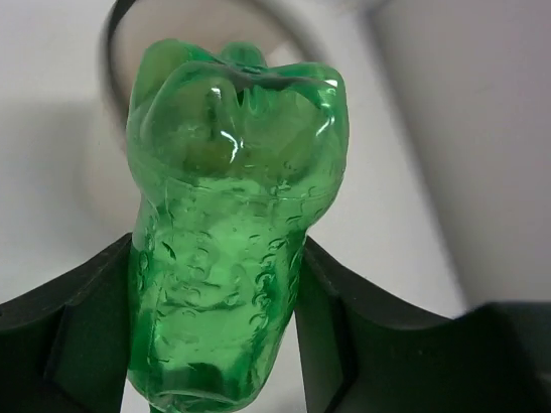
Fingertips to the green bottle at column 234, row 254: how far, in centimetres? 5cm.
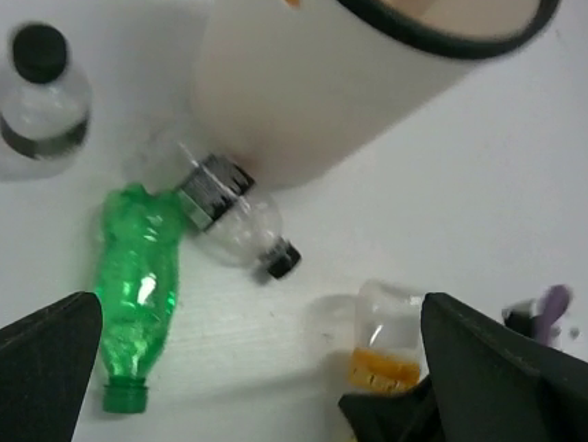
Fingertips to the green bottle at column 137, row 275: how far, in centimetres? 24cm.
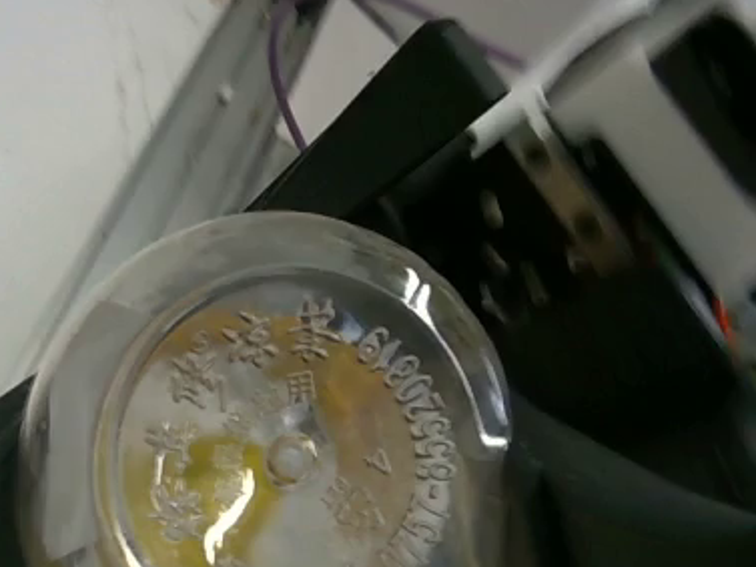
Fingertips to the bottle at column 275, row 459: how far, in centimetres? 6cm.
